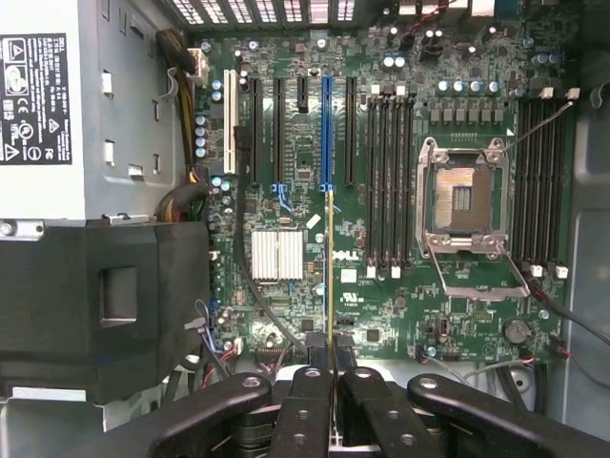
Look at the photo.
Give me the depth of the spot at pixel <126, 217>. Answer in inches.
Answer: 9.0 in.
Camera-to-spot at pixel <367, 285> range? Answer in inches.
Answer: Maybe 13.0 in.
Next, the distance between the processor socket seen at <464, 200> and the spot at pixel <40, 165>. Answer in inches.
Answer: approx 11.8 in
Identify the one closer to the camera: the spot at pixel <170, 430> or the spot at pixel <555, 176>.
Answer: It looks like the spot at pixel <170, 430> is nearer.
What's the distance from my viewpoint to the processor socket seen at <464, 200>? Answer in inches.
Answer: 12.5 in, roughly.
